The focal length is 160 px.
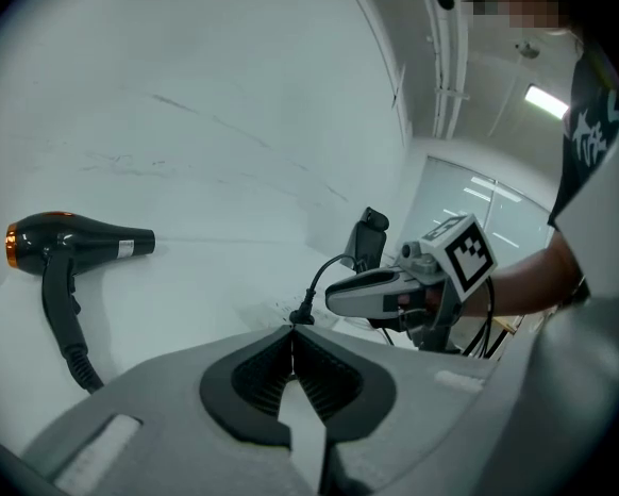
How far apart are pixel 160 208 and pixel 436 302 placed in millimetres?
505

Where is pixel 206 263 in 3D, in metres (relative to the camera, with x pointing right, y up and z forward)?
(-0.209, -0.032, 0.289)

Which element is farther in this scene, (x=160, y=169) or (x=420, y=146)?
(x=420, y=146)

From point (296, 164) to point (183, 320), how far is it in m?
0.566

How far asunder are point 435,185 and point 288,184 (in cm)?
243.0

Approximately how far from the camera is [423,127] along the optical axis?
1881 millimetres

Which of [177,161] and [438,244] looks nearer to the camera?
[438,244]

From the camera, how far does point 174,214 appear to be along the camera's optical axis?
0.298 m

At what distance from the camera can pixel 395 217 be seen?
87.61 inches

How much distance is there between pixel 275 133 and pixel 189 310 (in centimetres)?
50.5

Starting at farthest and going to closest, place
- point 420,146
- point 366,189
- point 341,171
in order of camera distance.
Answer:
point 420,146, point 366,189, point 341,171

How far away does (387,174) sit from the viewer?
150.7 centimetres

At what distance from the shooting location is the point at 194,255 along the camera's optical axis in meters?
0.292

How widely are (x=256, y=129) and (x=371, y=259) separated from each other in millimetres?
1387

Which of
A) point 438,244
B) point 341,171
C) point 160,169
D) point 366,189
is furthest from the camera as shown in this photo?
point 366,189

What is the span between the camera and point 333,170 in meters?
0.745

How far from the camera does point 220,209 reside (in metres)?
0.392

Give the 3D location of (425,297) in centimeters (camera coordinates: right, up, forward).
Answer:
(12.6, -5.3, 15.1)

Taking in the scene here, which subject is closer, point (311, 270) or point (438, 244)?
point (438, 244)

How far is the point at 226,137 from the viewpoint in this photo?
31.9cm

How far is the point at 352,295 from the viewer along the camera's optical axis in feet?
0.577

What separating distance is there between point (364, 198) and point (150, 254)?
131.4cm

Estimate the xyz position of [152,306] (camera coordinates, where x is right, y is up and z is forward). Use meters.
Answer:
(-0.195, -0.074, 0.141)
